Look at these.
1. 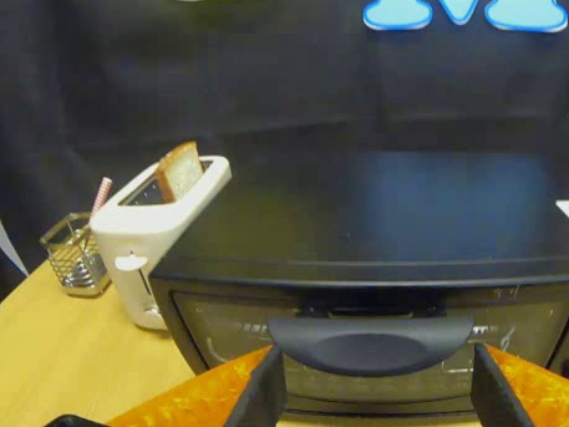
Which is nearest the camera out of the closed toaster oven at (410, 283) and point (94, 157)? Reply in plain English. Should be the closed toaster oven at (410, 283).
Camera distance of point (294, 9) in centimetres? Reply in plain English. It's roughly 63.0 cm from the lens.
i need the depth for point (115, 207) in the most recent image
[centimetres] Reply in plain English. About 39.6 cm from the camera.
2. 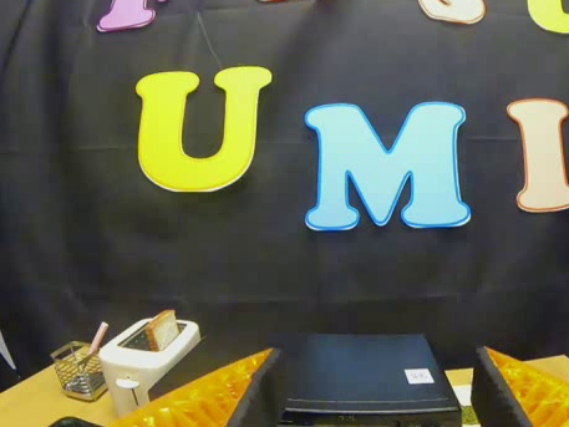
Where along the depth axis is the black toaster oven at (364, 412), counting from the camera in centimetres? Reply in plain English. Roughly 35.5 cm.
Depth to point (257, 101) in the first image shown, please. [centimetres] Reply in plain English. It's roughly 71.4 cm from the lens.
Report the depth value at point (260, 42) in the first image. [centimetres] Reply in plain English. Depth: 66.7 cm.
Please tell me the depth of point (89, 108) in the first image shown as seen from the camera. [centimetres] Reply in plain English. That's 77.4 cm.
